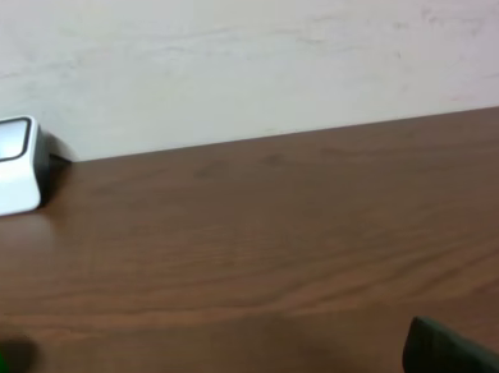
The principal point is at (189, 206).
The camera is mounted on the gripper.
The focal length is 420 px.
Suppose the fingertips of the gripper sit at the origin. Along the camera axes, x right, y down, z forward, where is the white cube scanner, in centimetres? -> (-21.5, -6.8, 38.8)
